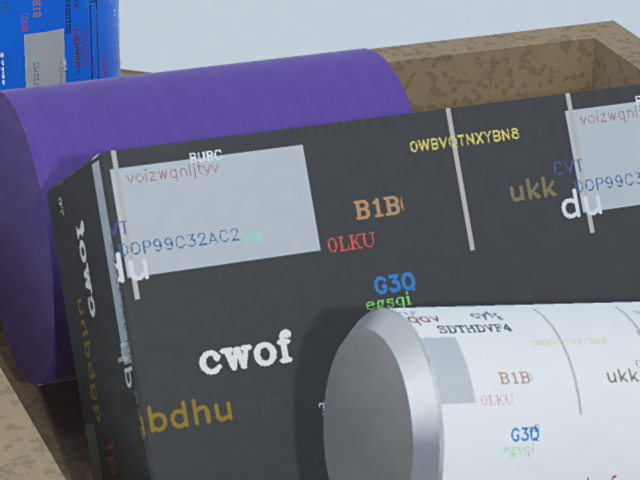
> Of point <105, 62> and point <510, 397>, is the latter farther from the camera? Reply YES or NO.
NO
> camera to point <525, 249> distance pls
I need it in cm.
Somewhere near 62.9 centimetres.
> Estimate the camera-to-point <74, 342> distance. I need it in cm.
Around 64.6 centimetres.
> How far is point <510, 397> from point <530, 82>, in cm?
About 29.9 centimetres apart.
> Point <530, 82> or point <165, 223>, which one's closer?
Point <165, 223>, I think.
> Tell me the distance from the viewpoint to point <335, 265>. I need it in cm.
Around 61.3 centimetres.
